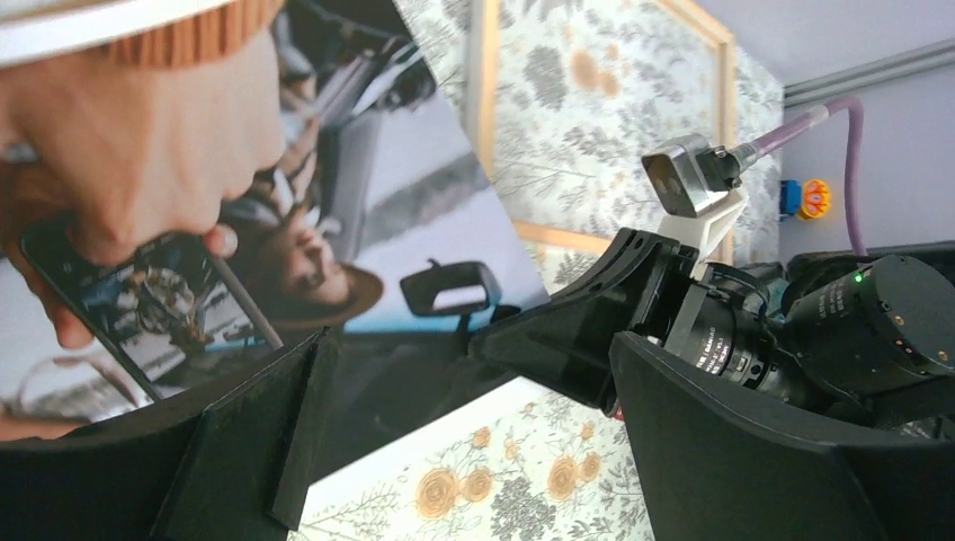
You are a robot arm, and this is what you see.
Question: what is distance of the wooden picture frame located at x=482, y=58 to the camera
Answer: The photo places the wooden picture frame located at x=482, y=58 at a depth of 0.396 m.

